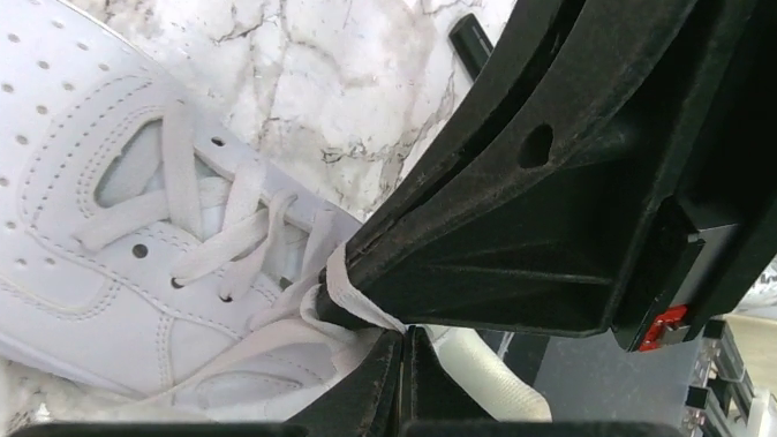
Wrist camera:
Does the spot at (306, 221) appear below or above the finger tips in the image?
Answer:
Above.
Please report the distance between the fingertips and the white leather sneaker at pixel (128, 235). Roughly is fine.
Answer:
8 cm.
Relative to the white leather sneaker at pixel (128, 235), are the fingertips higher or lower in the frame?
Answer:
Lower.
